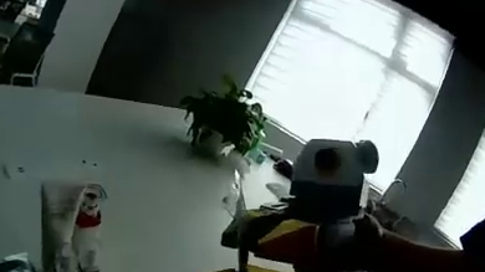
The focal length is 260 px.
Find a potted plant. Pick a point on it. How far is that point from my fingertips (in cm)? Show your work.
Where the fingertips would meet: at (220, 250), depth ≈ 12.4 cm
Potted plant: at (226, 118), depth ≈ 110.4 cm
Ahead = object depth - fingertip depth = 110.4 - 12.4 = 98.0 cm
Right of the fingertips ≈ 1.0 cm
Down from the fingertips ≈ -18.0 cm
Straight-line distance = sqrt(ahead^2 + right^2 + down^2) = sqrt(98.0^2 + 1.0^2 + (-18.0)^2) = 99.6 cm
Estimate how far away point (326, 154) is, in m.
0.244
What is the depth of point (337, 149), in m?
0.239
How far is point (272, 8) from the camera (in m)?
2.487
